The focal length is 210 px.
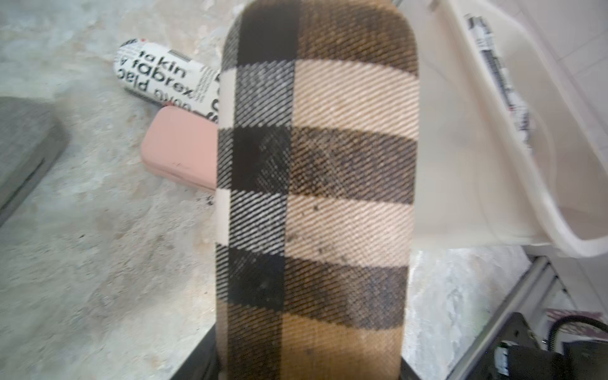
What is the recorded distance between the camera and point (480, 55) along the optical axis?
230 millimetres

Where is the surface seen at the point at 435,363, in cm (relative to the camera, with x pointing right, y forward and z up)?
(19.3, 29.0, -21.1)

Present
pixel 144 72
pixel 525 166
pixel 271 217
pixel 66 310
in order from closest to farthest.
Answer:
pixel 271 217 → pixel 66 310 → pixel 525 166 → pixel 144 72

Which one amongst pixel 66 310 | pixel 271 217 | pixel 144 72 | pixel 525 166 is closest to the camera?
pixel 271 217

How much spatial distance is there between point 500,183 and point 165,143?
1.125 feet

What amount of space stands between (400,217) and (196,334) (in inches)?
8.70

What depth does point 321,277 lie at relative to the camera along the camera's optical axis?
0.054 meters

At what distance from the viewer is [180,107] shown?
0.230 meters

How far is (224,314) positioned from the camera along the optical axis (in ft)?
0.199

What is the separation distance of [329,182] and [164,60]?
0.274 metres

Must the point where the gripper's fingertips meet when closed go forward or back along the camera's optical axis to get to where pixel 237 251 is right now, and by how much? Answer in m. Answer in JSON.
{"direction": "back", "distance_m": 0.037}

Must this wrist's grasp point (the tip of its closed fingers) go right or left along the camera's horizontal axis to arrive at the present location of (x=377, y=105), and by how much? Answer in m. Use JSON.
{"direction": "right", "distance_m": 0.020}

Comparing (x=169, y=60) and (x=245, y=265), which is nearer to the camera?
(x=245, y=265)

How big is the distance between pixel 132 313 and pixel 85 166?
0.140 m

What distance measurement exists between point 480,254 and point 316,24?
1.661 ft

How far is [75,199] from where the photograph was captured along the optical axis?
19.6 cm

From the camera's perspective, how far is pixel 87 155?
21.0 centimetres

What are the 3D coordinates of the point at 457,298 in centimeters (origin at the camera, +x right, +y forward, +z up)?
(26.1, 34.2, -14.9)

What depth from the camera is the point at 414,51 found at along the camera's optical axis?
5.5 cm

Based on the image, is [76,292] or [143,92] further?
[143,92]

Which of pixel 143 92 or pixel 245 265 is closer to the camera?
pixel 245 265

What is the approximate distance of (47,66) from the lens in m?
0.220

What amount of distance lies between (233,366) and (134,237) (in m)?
0.200

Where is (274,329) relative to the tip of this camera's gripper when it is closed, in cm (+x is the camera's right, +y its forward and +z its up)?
(-0.6, -3.9, 1.8)

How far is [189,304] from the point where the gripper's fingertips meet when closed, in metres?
0.157

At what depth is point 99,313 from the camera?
180 millimetres

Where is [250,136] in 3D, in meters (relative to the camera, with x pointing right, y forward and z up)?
(-0.012, 0.057, 0.016)
